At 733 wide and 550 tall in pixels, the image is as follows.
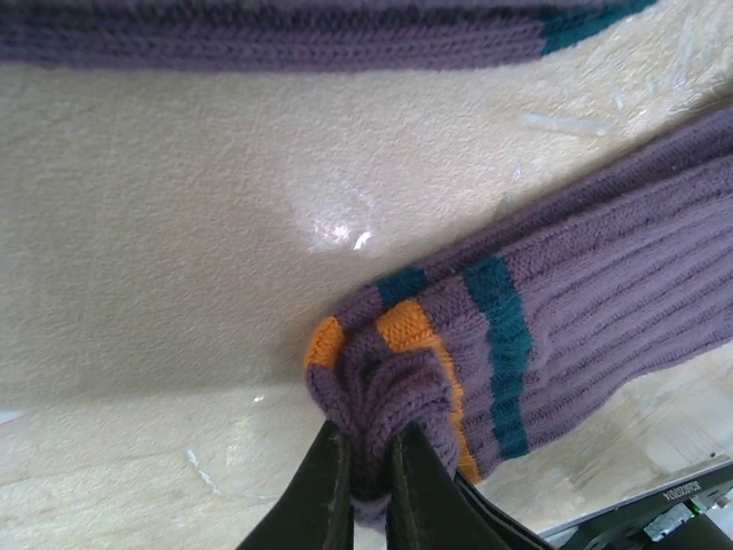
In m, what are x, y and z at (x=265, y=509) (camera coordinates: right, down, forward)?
(-0.027, 0.067, 0.124)

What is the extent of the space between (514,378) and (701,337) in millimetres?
84

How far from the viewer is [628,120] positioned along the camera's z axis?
0.308 ft

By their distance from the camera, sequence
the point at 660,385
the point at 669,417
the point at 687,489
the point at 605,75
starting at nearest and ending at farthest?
the point at 605,75 → the point at 660,385 → the point at 669,417 → the point at 687,489

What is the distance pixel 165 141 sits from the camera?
0.061 metres

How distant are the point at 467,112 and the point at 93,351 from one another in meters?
0.076

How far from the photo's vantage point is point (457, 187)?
8.6cm

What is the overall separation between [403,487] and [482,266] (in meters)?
0.045

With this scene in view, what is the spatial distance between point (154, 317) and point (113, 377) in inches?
0.58

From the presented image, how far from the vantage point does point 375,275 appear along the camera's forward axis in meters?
0.090

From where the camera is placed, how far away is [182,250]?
7.1 centimetres

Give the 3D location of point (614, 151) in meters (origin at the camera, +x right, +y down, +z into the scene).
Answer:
(0.056, -0.027, 0.098)

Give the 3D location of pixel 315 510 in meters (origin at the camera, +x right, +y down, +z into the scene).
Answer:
(-0.006, 0.030, 0.056)

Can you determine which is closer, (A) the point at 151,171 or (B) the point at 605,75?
(A) the point at 151,171

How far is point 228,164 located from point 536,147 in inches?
2.34

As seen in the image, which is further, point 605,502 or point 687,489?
point 687,489

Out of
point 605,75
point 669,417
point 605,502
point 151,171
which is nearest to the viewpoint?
point 151,171

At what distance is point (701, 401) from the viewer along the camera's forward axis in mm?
231

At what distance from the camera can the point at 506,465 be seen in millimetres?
174

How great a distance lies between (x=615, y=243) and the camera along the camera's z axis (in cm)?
10.1

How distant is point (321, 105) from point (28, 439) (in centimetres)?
7.9

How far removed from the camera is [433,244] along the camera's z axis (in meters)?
0.092
